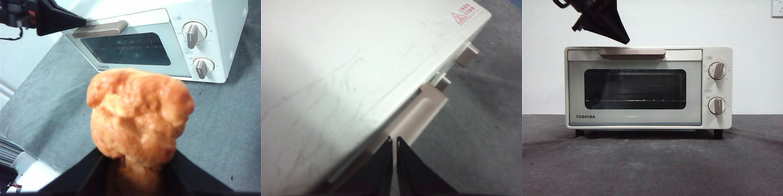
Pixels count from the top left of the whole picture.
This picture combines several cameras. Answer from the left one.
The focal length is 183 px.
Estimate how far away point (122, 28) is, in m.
0.32
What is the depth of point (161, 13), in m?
0.28
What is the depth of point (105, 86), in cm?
8.2
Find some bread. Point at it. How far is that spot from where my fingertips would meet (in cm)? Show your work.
Where the fingertips would meet: pixel (135, 141), depth ≈ 12.3 cm
Bread: pixel (138, 116), depth ≈ 7.8 cm
Ahead = object depth - fingertip depth = 7.8 - 12.3 = -4.5 cm
Right of the fingertips ≈ 0.1 cm
Down from the fingertips ≈ -2.2 cm
Distance = √(ahead² + right² + down²) = √((-4.5)² + 0.1² + (-2.2)²) = 5.0 cm
